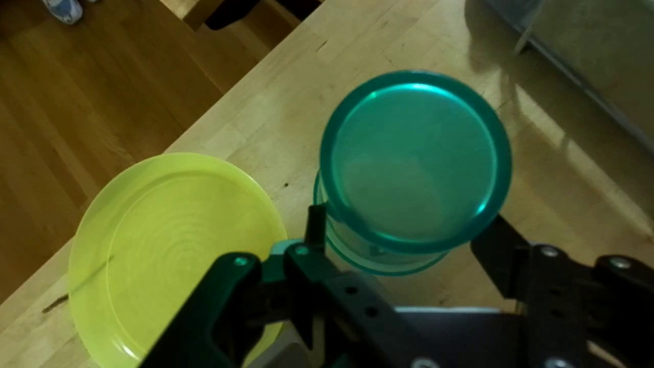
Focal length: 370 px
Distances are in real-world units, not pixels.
point-to-point distance the spot at pixel [3, 234]–the spot at pixel [299, 169]	1.685 metres
point-to-point distance the spot at pixel [19, 273]–the spot at pixel [620, 186]	1.812 metres
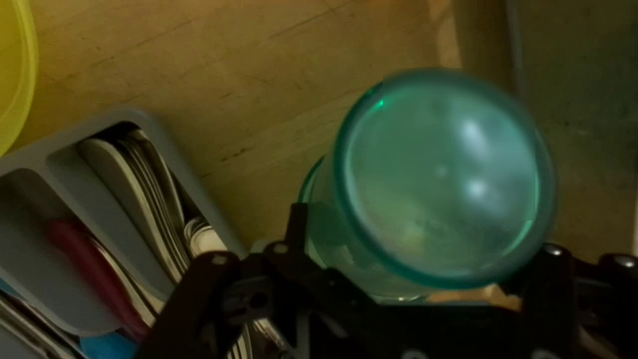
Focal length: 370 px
point-to-point distance the spot at pixel [303, 140]–the spot at pixel [240, 284]	0.136 metres
point-to-point distance the spot at pixel [618, 31]–the spot at pixel [357, 176]	0.092 metres
